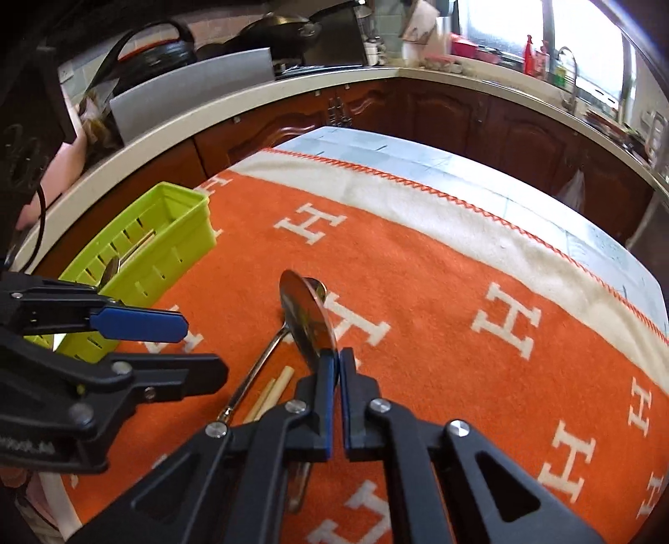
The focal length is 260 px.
1. Depth to the large metal spoon at 307,318, please. In mm, please. Number only.
128
2. How far away does the pale kitchen counter at 292,90 sit from the point where this was shot, in mm? Number only.
411
3. What's the range from the camera to the spot at 454,163, in mm? Number only.
290
4. What's the depth to the spot at 267,260, in mm? Number only.
191
